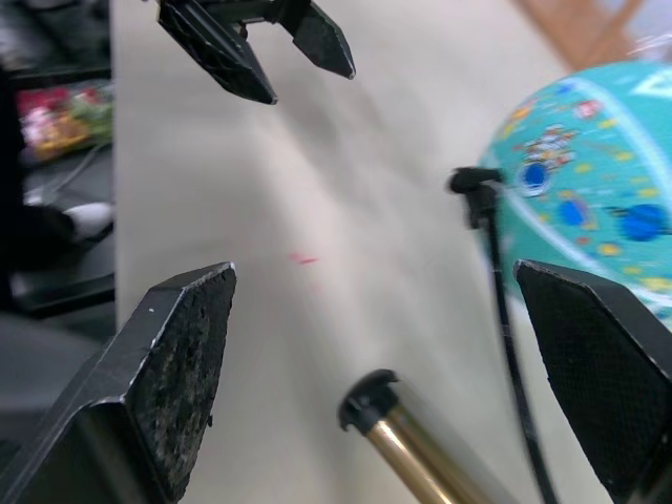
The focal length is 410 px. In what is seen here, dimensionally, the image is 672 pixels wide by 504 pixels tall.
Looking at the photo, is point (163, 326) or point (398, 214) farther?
point (398, 214)

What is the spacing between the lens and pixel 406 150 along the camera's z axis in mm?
402

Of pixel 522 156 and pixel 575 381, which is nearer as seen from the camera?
pixel 575 381

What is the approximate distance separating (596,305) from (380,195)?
0.968 feet

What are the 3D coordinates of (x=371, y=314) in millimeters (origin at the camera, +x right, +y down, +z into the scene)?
(23, 45, 287)

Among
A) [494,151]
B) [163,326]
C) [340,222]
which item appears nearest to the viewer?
[163,326]

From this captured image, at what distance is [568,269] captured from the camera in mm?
88

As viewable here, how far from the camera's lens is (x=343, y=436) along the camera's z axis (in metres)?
0.238

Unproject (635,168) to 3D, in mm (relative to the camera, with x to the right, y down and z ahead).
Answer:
(150, -41, 203)

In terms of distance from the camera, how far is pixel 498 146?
0.868 feet

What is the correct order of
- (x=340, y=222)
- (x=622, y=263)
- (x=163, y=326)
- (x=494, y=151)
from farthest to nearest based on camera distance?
(x=340, y=222) > (x=494, y=151) > (x=622, y=263) > (x=163, y=326)

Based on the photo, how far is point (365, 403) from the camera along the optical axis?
0.223 m

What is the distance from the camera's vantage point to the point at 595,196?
21.1 centimetres

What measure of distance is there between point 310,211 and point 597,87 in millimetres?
212

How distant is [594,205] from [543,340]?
156 millimetres

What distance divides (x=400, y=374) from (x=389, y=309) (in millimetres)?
47

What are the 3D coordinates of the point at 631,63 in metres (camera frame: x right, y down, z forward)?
(0.176, -0.112, 0.241)

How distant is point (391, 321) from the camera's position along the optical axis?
0.936 ft

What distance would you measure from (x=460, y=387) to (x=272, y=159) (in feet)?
0.814

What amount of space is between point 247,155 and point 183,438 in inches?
13.00

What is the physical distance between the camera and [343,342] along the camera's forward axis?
27.2cm

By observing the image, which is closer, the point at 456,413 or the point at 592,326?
the point at 592,326

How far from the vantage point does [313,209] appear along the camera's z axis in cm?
34.2
